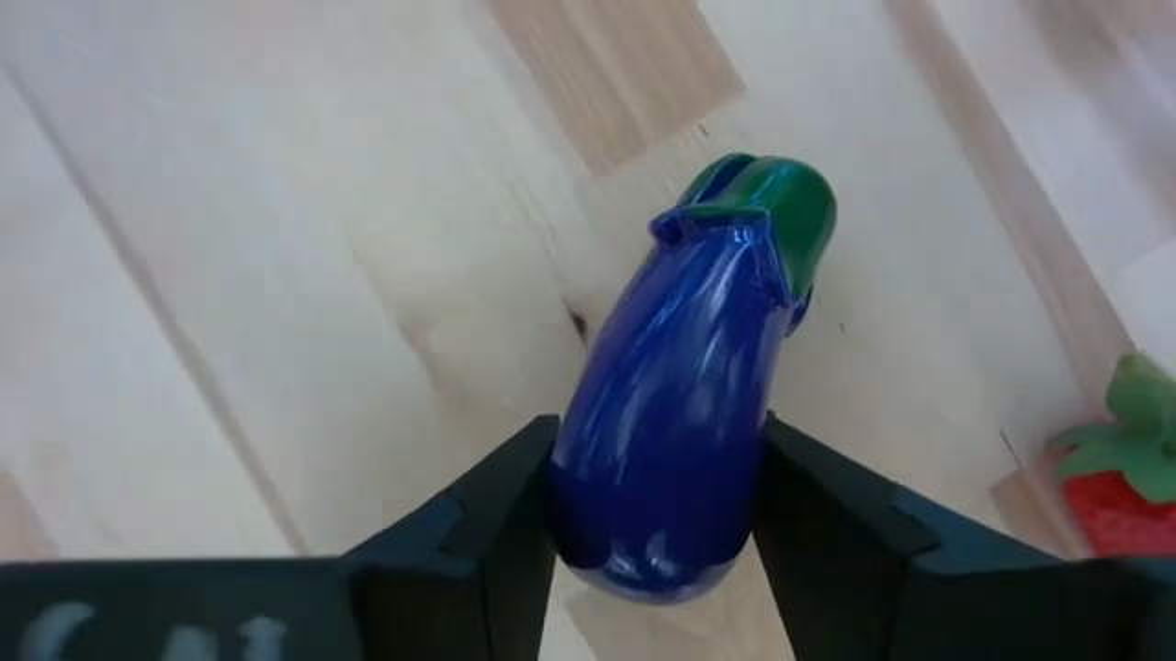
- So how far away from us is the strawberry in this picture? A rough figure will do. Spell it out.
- Eleven centimetres
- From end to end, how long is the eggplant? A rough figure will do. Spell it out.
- Seven centimetres
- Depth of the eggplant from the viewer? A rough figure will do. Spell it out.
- Eight centimetres
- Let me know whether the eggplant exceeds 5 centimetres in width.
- No
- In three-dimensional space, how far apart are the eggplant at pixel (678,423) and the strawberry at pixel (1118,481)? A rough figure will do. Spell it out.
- Ten centimetres
